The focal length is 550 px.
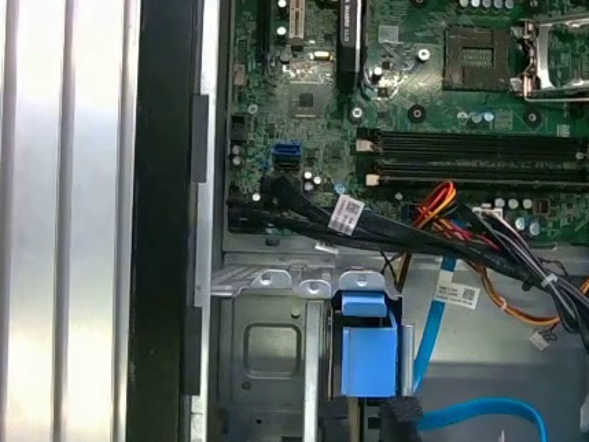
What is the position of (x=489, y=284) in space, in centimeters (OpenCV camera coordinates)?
(11.8, 3.9, 32.3)

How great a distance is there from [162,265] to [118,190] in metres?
0.20

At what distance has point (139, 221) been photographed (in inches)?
7.59

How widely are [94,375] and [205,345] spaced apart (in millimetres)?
212

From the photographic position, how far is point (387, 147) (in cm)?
33.6

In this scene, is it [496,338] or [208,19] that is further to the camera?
[496,338]

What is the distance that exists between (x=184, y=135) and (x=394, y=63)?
197mm

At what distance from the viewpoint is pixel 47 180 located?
376 mm

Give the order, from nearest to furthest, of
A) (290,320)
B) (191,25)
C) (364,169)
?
(191,25), (364,169), (290,320)

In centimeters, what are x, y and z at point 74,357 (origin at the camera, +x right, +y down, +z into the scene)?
(-14.7, 9.1, 37.5)

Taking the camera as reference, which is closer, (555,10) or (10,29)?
(555,10)

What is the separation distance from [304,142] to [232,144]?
45 millimetres

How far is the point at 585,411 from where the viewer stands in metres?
0.30

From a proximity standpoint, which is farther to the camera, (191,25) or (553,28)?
(553,28)

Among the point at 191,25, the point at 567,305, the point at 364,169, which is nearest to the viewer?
the point at 191,25

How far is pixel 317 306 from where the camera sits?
0.21m

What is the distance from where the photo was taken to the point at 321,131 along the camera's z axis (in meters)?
0.35

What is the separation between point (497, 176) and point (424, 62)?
0.09 m

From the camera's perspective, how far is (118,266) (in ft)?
1.23

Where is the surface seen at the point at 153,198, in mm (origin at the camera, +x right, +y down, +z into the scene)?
(-49, -8, 192)

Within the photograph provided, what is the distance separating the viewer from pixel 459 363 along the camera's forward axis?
0.36 meters

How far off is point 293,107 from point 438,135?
0.307 feet

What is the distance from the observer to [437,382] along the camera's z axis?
1.179 feet
